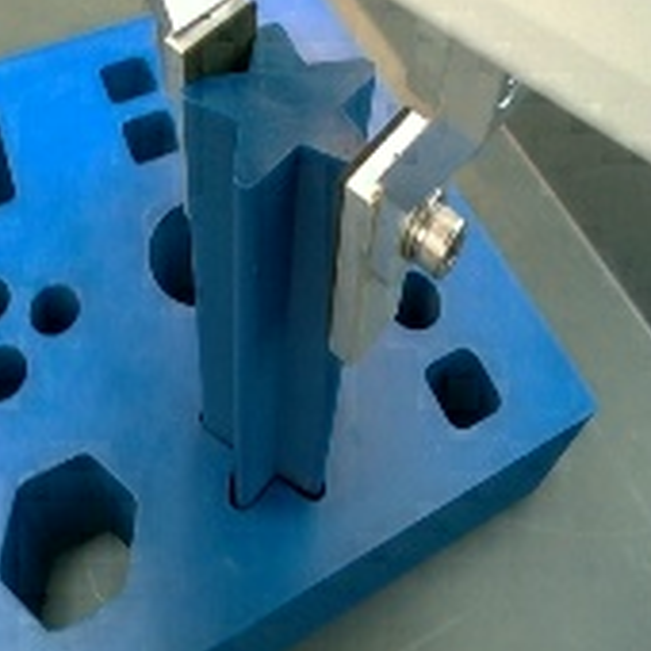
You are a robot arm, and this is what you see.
1. Need depth of the spot at (93, 162) from the camera.
A. 49.9 cm
B. 200.3 cm
C. 24.9 cm
D. 100.0 cm
C
2. Camera distance of the spot at (365, 649)?
A. 88.7 cm
B. 22.3 cm
C. 44.5 cm
B
3. Which object, the spot at (629, 557) or the spot at (312, 5), has more distance to the camera?
A. the spot at (312, 5)
B. the spot at (629, 557)
A
4. How much distance lies between the spot at (266, 51) and the spot at (93, 162), point to point?
A. 14.2 cm
B. 6.5 cm
C. 31.0 cm
D. 3.0 cm
A
5. Is it the case that the spot at (641, 373) lies farther from the camera than the spot at (476, 557)?
A. Yes
B. No
A
6. Please report the distance between the lens and the spot at (266, 51).
A. 6.5 cm
B. 13.6 cm
C. 28.5 cm
B
